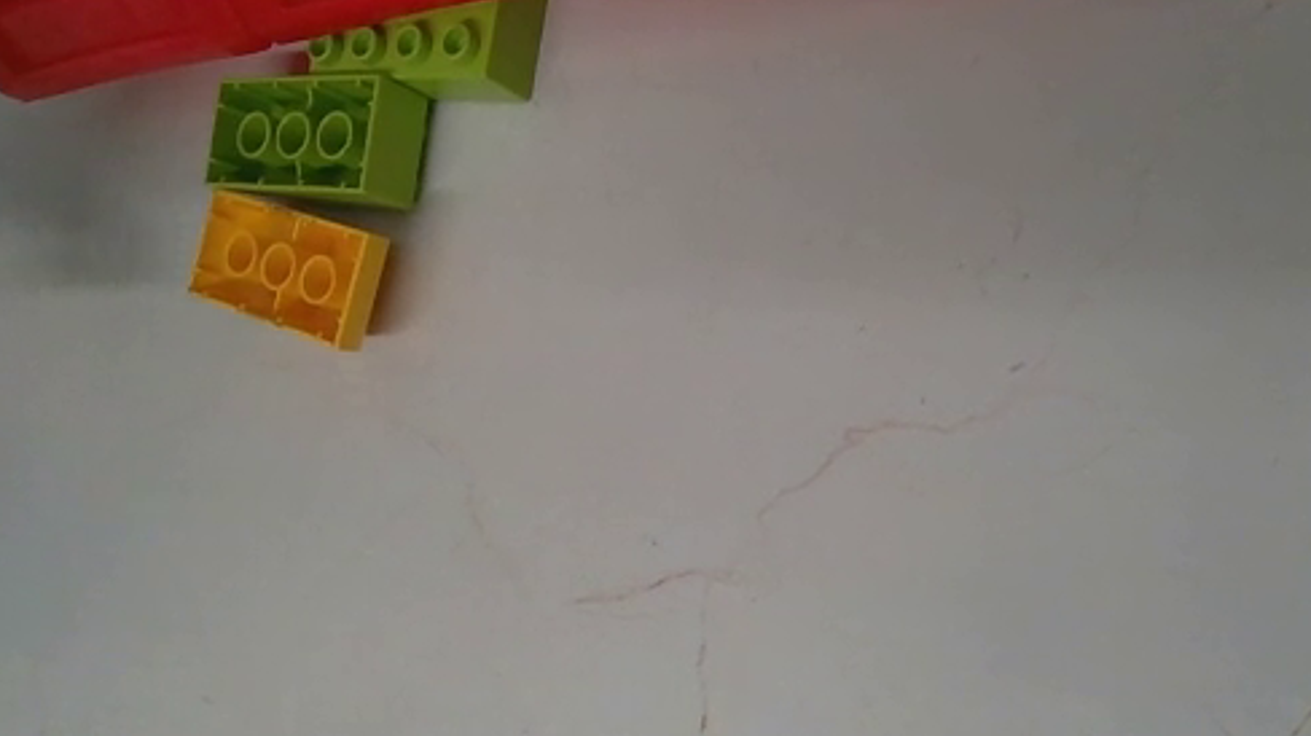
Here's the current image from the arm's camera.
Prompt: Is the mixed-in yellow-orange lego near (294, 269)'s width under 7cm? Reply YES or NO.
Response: YES

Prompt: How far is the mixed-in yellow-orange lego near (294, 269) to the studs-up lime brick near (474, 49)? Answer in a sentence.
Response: The mixed-in yellow-orange lego near (294, 269) and the studs-up lime brick near (474, 49) are 7.8cm apart.

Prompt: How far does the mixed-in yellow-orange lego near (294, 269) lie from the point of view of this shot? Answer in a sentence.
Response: The mixed-in yellow-orange lego near (294, 269) lies at roughly 28.4cm from the camera.

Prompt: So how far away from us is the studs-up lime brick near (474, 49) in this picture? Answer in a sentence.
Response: The camera depth at the studs-up lime brick near (474, 49) is 26.2cm.

